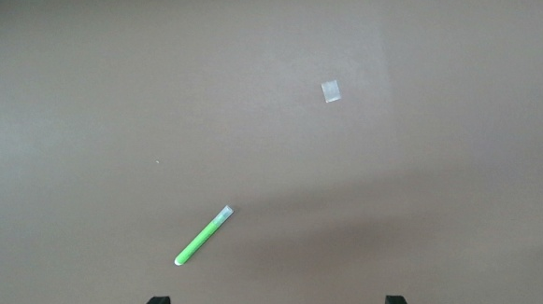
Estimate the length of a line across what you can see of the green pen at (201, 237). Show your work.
True span: about 13.3 cm
Opposite edges: (176, 264), (230, 208)
Apparent span = sqrt((230 - 176)^2 + (264 - 208)^2) = 78 px
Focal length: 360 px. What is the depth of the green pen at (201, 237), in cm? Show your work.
Distance = focal length * true span / apparent span = 360 * 13.3 / 78 = 61.4 cm
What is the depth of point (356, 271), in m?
0.60
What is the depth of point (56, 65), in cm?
57.7
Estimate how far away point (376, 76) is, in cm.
56.2
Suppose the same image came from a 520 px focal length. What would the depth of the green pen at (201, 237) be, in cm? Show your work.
Distance = focal length * true span / apparent span = 520 * 13.3 / 78 = 88.7 cm
